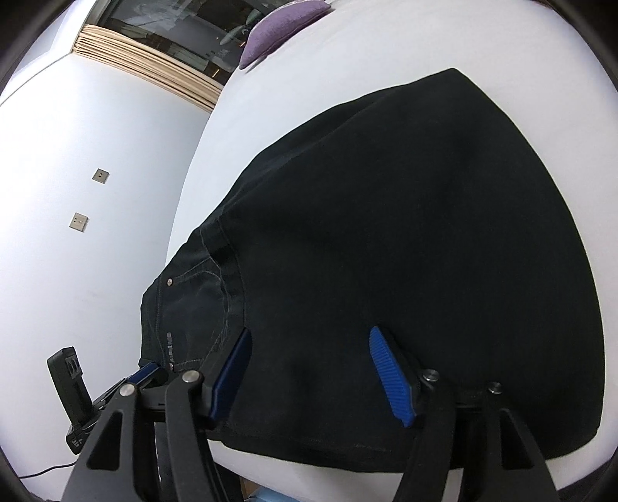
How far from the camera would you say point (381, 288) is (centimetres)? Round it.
Around 13 centimetres.
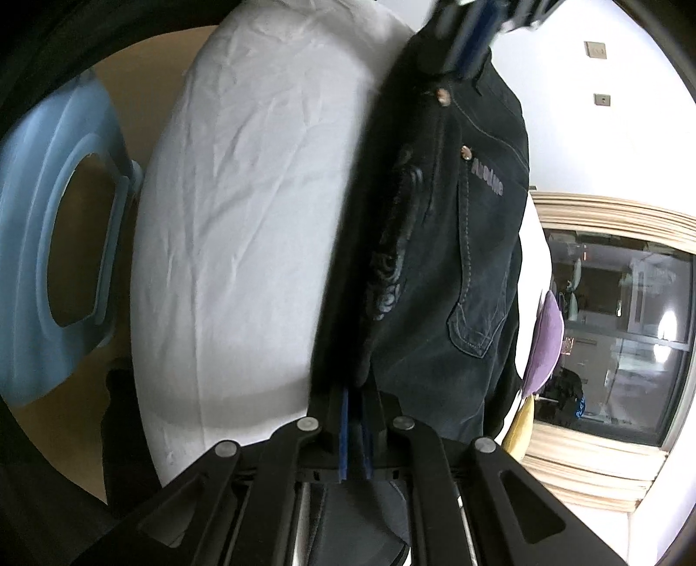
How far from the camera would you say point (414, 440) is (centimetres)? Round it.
Around 7 centimetres.
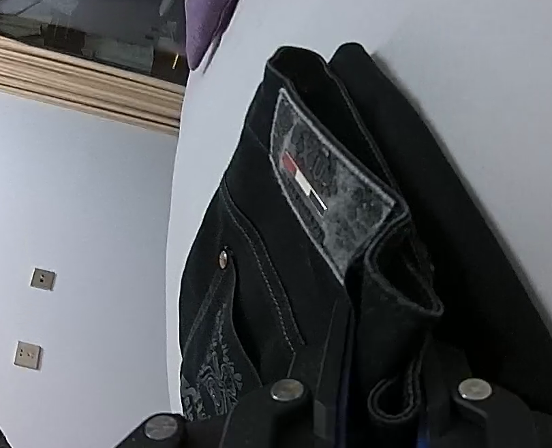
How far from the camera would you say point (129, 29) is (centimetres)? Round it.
Around 303 centimetres.
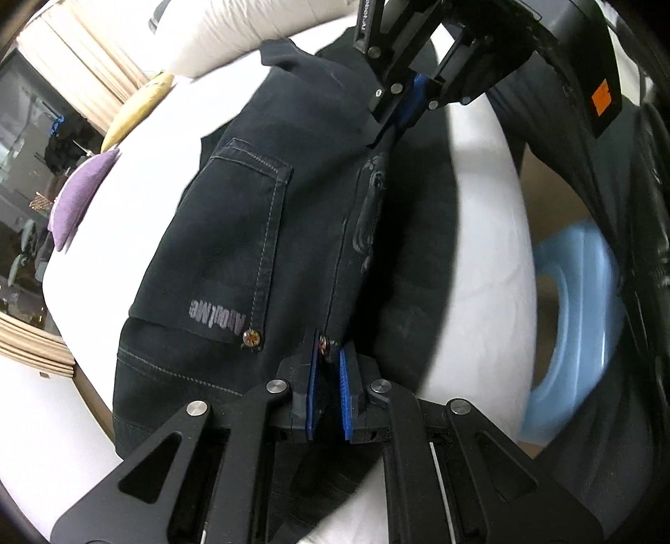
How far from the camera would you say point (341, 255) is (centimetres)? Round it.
Around 14 centimetres.
